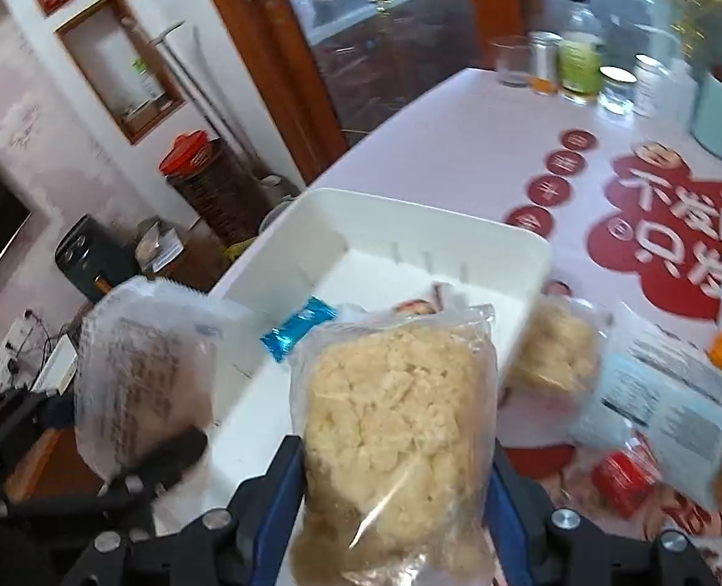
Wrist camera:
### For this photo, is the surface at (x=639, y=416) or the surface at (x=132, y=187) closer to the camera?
the surface at (x=639, y=416)

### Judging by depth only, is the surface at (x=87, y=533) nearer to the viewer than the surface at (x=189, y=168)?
yes

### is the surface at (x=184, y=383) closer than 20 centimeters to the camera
yes

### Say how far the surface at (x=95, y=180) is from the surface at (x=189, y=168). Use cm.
about 47.4 centimeters

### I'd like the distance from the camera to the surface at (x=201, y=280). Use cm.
about 138.1 centimeters

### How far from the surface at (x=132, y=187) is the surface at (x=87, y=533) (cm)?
about 160.2 centimeters

